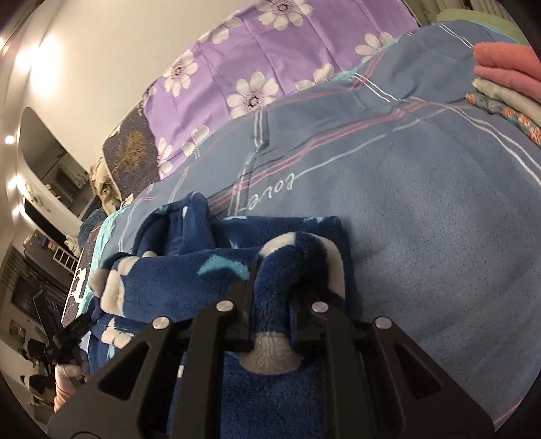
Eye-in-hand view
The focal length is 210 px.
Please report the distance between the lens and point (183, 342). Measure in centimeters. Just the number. 6.4
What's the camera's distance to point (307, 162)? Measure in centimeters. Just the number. 19.7
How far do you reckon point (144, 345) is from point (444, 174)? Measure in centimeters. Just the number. 17.7
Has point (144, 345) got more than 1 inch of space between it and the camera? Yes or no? Yes
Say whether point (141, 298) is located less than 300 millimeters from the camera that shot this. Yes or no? Yes
